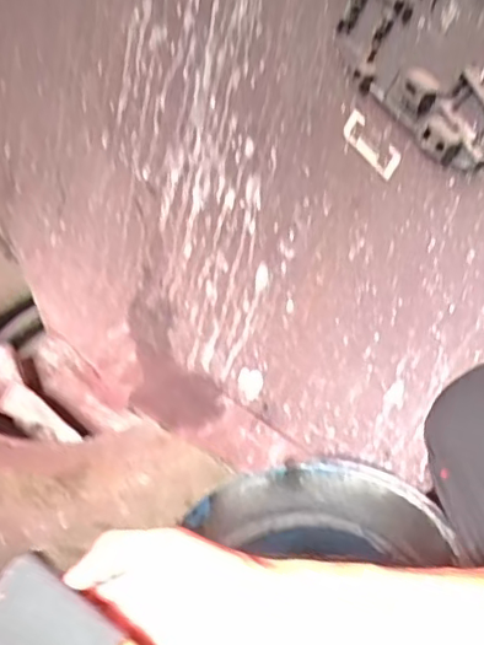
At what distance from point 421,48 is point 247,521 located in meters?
0.437

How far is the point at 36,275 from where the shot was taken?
1.002m

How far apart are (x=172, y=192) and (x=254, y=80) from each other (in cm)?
16.9

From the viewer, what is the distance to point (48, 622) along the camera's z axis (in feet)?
1.289

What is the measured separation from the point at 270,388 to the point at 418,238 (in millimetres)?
243

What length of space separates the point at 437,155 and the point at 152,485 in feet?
1.434

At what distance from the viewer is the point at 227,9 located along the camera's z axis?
0.676 m

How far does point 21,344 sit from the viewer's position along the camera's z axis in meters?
1.109

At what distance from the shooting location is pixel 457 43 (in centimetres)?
52.4

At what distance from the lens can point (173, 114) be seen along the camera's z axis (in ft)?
2.500

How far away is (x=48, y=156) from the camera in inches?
36.49

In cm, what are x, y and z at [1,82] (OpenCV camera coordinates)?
(-29.6, -29.4, 92.8)

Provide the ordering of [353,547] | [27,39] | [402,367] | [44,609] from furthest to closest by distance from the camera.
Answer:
[27,39] > [353,547] > [402,367] > [44,609]

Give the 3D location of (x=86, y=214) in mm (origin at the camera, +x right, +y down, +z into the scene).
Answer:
(-192, -133, 915)

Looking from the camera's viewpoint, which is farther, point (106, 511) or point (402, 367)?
point (106, 511)

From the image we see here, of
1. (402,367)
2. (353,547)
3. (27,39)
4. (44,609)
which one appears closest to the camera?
(44,609)

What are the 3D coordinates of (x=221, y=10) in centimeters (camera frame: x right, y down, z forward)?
(-1.8, -28.3, 68.2)

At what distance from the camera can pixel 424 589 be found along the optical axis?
0.374 meters

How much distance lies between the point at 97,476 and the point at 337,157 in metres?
0.401

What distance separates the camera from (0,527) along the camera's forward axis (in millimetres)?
746

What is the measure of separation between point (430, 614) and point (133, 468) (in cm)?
43.9

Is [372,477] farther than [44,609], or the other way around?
[372,477]

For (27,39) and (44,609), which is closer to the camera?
(44,609)
